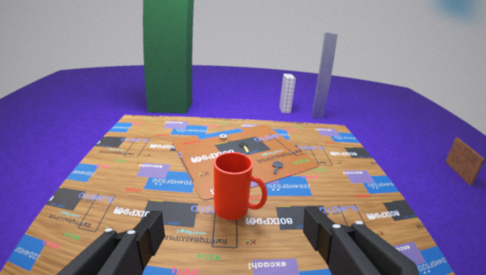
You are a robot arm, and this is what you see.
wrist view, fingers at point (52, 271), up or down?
Down
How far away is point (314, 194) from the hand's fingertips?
~40.3 cm
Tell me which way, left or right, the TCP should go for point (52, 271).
Left
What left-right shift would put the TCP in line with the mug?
Right by 0.4 cm
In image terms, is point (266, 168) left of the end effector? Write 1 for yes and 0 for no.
0
